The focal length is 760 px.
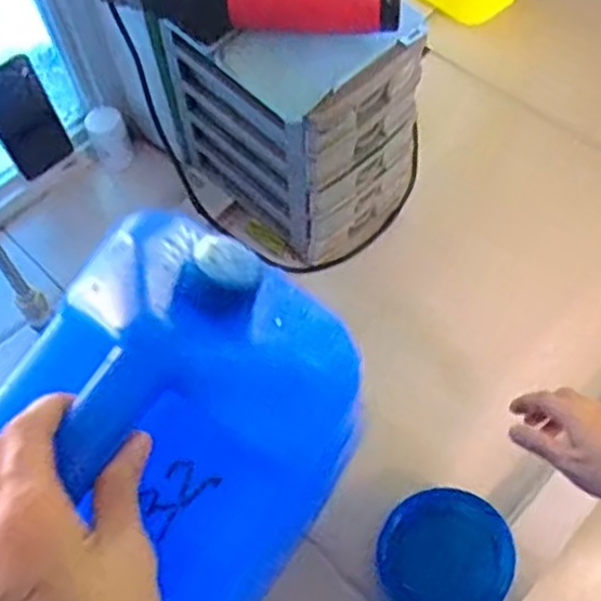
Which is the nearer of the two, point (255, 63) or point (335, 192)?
point (255, 63)

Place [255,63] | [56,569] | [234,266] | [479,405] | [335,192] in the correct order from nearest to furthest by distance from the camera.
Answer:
[56,569] → [234,266] → [255,63] → [335,192] → [479,405]

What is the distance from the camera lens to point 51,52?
919 mm

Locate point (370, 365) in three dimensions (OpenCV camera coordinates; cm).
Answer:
(8.2, 7.5, 88.6)

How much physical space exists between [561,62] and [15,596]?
1164 mm

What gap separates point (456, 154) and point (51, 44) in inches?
20.12

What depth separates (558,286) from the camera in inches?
35.59

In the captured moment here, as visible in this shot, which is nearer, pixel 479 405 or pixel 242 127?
pixel 242 127

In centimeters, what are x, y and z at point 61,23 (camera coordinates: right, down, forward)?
(-26.9, -31.2, 84.8)

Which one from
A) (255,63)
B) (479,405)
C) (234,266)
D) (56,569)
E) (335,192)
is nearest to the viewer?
(56,569)

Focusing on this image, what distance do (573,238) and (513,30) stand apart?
399 mm

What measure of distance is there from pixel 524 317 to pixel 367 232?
211 millimetres

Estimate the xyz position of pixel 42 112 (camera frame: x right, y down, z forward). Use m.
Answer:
(-0.300, -0.220, 0.883)

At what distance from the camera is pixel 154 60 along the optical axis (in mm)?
800

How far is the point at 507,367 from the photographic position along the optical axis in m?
0.887

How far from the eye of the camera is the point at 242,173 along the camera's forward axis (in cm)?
86.9

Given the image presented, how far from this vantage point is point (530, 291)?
0.907 meters

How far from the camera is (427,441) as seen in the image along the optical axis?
860 millimetres

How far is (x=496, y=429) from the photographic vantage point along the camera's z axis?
0.861 meters

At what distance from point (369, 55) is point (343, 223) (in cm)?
22.0

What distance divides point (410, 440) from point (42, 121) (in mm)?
561

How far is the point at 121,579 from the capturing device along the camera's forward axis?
31.1cm

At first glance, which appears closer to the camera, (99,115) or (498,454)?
(498,454)
